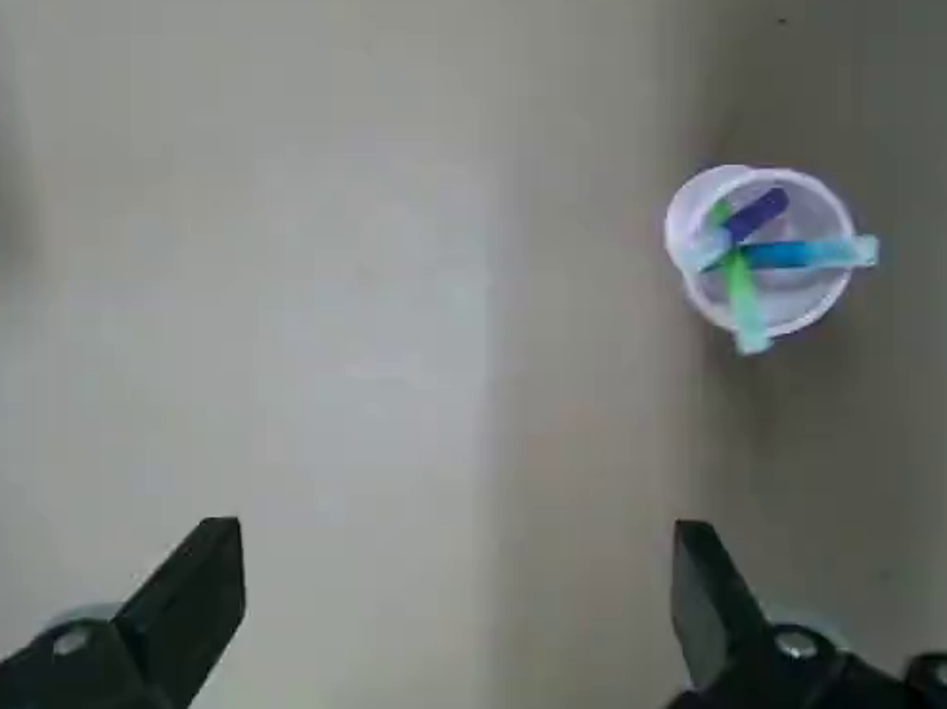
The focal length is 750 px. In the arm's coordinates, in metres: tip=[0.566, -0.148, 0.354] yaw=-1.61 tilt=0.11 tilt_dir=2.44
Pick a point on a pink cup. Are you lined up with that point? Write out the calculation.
Pink cup: at (827, 209)
Spot straight below the gripper: (535, 252)
Error right in the image ≈ 0.159 m
Error up in the image ≈ 0.039 m
Image right, in the arm's axes = (cos(yaw), sin(yaw)) = (cos(-1.61), sin(-1.61)) = (-0.039, -0.999)
Image up, in the arm's axes = (-sin(yaw), cos(yaw)) = (0.999, -0.039)
Move = error right · image right + error up · image up = 0.159 · (-0.039, -0.999) + 0.039 · (0.999, -0.039) = (0.033, -0.160) m
Target = tip + move = (0.566, -0.148) + (0.033, -0.160) = (0.599, -0.308) m
Length of the move = √(0.033² + (-0.160)²) = 0.163 m
Lined up (within 0.02 m)? 0.163 ≥ 0.02, so no
